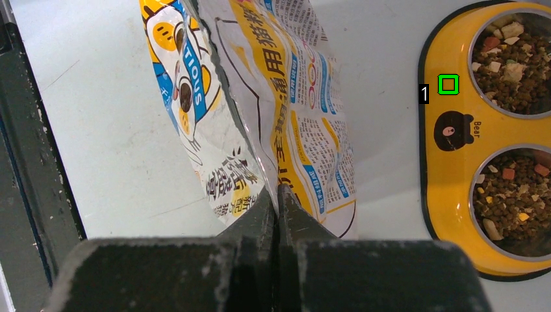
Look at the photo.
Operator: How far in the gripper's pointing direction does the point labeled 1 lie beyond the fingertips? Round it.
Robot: 22 centimetres
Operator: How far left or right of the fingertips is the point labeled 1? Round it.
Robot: 22 centimetres to the right
